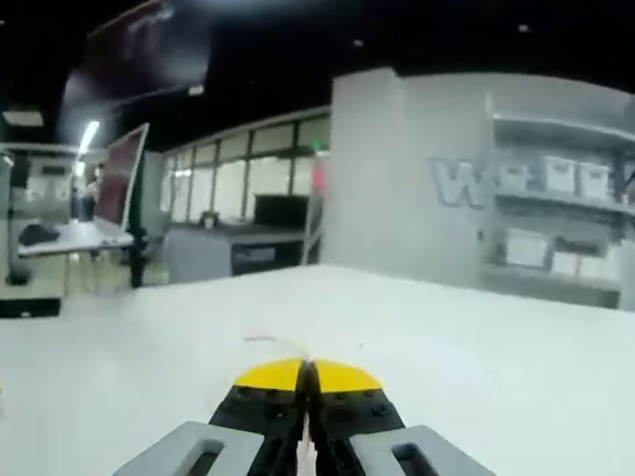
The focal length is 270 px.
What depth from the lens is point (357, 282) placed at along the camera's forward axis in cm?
88.3

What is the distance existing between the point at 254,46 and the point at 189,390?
3226mm

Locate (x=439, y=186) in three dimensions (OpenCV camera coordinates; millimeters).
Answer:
(1165, -480, 2380)

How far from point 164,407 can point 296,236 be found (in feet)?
7.940

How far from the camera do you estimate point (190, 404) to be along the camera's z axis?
23.1cm

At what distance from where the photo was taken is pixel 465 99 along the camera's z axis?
7.136ft

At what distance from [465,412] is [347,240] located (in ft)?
8.339

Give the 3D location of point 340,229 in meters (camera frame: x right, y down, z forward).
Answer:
(0.239, -0.092, 2.800)

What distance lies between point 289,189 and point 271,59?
1.835 m

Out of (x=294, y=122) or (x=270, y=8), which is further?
(x=294, y=122)

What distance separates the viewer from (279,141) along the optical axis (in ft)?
12.875

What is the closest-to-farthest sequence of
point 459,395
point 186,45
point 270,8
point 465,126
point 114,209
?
point 459,395 → point 186,45 → point 114,209 → point 270,8 → point 465,126

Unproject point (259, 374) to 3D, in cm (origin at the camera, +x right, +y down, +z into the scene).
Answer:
(-2.2, 5.5, 9.8)

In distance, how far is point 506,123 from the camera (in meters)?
1.583

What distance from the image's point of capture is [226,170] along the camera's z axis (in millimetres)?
4533

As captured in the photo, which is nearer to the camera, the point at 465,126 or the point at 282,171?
the point at 465,126

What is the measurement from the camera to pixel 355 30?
6.810ft

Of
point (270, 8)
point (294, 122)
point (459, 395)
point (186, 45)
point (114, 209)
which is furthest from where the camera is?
point (294, 122)

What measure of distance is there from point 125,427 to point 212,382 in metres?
0.131

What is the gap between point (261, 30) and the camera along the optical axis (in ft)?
7.017

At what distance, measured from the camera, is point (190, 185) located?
5048 mm

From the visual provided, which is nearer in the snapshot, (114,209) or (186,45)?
(186,45)

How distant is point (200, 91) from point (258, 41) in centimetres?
269.0
